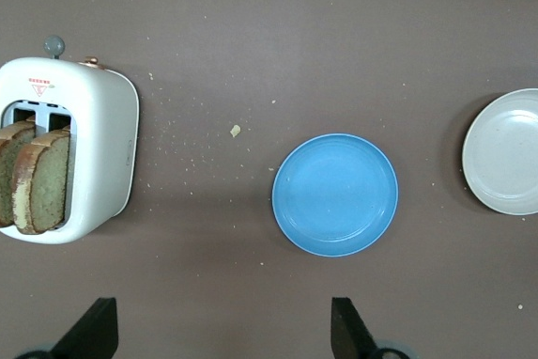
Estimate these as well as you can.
I need to move sideways to line up with the toaster, and the move is 7.0 in left.
Measured along the approach axis, the fingertips are short of the toaster by 10.4 in.
According to the wrist camera, the toaster sits relative to the claw's center line at 4.7 in up.
